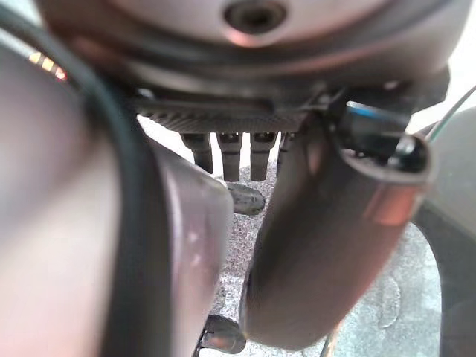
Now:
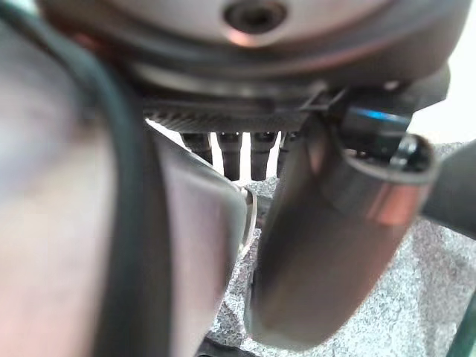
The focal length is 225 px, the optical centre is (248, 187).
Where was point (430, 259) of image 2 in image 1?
hidden
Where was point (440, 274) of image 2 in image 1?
hidden
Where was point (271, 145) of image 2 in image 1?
on the gripper
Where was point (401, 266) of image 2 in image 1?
hidden
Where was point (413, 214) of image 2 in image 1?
on the gripper
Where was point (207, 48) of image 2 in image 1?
on the gripper
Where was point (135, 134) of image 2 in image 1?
on the gripper
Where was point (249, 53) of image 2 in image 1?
on the gripper
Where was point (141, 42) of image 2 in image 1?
on the gripper
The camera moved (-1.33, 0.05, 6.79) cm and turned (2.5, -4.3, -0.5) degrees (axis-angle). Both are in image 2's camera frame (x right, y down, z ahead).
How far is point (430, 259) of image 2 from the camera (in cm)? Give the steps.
Match in image 1: hidden, so can't triangulate
Estimated depth ≈ 47.6 cm
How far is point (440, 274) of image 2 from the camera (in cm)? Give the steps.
Match in image 1: hidden, so can't triangulate
Estimated depth ≈ 47.0 cm
